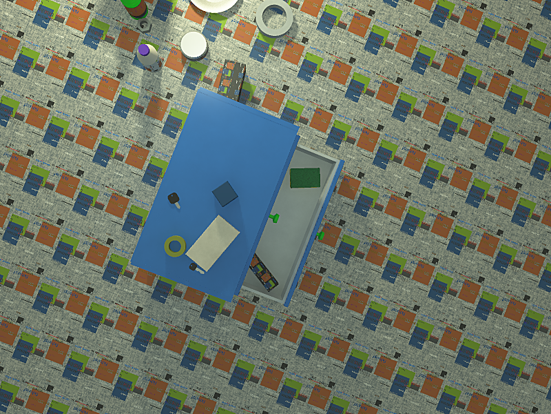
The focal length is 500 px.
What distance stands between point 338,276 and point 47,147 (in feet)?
3.23

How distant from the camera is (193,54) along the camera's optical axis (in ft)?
4.97

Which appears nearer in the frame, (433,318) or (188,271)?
(188,271)

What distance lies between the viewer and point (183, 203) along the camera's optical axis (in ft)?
4.30

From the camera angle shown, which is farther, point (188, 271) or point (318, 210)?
point (318, 210)

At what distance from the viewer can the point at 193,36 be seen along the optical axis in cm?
151.5

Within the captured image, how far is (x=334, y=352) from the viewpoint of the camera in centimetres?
157.9

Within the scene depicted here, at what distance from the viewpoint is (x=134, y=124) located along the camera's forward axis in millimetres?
1543

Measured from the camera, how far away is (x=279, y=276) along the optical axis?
1552 mm

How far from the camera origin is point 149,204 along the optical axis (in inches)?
60.91

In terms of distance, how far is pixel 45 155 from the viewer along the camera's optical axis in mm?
1531

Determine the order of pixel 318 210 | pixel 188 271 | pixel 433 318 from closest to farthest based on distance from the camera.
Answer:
pixel 188 271 → pixel 318 210 → pixel 433 318

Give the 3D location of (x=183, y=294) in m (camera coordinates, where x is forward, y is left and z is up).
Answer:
(1.554, 0.285, -0.270)

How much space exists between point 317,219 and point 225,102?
428mm

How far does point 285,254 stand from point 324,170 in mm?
289

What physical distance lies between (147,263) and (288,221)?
1.506 feet

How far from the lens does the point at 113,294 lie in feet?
5.07

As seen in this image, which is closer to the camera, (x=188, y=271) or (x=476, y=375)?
(x=188, y=271)

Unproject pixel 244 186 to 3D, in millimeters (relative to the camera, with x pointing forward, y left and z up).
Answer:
(1318, 83, 54)

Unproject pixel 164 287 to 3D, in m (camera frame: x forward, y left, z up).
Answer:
(1.551, 0.343, -0.249)

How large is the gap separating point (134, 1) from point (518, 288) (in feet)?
4.79

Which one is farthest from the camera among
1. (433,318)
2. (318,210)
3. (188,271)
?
(433,318)

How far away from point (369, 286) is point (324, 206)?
0.32 meters
